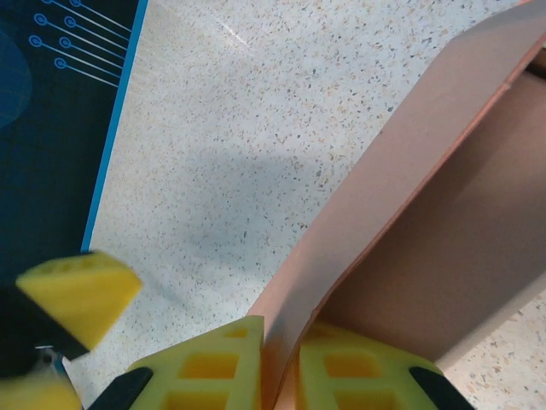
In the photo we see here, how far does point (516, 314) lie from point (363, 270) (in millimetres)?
88

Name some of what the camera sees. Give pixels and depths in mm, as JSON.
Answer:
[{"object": "paper box", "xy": [401, 188], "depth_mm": 61}]

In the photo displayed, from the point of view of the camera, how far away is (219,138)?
33.7cm

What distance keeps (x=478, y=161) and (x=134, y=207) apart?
0.441 m

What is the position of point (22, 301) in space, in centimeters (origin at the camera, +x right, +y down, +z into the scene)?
(-13.4, 5.0, 17.5)

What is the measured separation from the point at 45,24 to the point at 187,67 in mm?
328

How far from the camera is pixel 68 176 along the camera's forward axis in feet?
1.968

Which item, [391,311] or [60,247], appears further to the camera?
[60,247]

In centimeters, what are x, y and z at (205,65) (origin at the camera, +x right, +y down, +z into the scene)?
(-8.0, -16.6, 38.6)

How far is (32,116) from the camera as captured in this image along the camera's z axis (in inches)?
21.80

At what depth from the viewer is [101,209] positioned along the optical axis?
1.809ft

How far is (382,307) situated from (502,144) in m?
0.060

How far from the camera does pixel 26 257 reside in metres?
0.573

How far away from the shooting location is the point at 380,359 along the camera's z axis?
67mm

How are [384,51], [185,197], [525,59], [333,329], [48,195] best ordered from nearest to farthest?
1. [525,59]
2. [333,329]
3. [384,51]
4. [185,197]
5. [48,195]

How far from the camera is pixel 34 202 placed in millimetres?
570

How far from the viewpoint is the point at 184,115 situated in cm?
39.9

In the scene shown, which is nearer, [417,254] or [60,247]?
[417,254]
